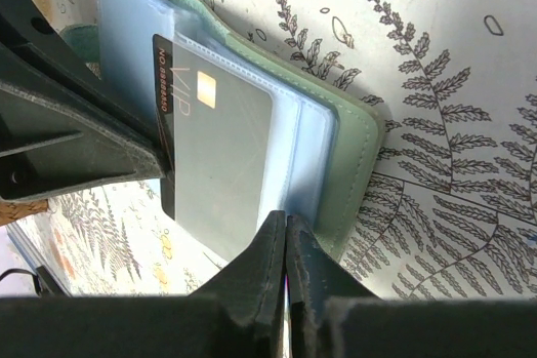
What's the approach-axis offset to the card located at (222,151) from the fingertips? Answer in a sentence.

For the fingertips to be even with the card located at (222,151), the arm must advance 2 cm.

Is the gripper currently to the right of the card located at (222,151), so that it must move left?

yes

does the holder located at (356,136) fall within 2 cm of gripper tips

no

